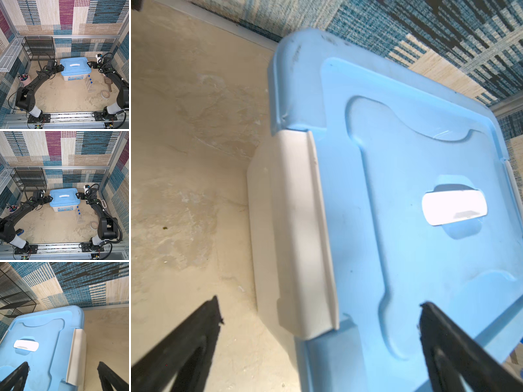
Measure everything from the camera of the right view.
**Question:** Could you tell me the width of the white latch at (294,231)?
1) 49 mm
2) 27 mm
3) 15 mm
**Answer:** 2

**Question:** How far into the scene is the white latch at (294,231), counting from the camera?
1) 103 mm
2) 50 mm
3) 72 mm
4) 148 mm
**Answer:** 1

